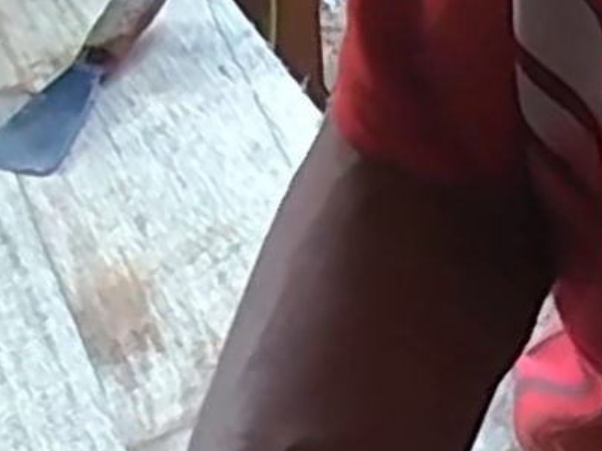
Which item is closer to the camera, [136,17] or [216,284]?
[216,284]

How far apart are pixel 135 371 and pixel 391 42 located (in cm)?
23.2

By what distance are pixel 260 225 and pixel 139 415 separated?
0.407ft

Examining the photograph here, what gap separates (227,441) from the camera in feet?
1.09

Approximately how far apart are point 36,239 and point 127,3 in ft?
0.62

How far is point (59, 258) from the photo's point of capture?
562mm

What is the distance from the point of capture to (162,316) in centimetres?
52.5

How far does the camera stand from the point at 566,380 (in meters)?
0.45

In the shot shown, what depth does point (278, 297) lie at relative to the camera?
0.34m

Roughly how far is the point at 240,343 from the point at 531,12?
0.13 m

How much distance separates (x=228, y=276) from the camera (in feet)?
1.78

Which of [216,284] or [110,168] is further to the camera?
[110,168]

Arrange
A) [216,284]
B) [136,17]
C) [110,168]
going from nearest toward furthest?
[216,284]
[110,168]
[136,17]

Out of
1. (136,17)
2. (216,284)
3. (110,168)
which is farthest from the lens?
(136,17)

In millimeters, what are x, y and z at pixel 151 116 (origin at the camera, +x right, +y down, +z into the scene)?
(-80, -59, 646)

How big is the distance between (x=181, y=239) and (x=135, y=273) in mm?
30

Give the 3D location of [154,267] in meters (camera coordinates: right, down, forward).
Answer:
(-0.067, 0.019, 0.550)

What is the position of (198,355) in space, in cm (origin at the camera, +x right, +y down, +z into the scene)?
(-4.3, 5.5, 50.8)

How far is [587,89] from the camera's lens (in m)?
0.30

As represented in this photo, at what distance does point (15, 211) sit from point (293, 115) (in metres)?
0.15

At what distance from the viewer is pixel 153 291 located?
1.764 ft

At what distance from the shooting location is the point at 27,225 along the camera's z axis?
1.910 ft
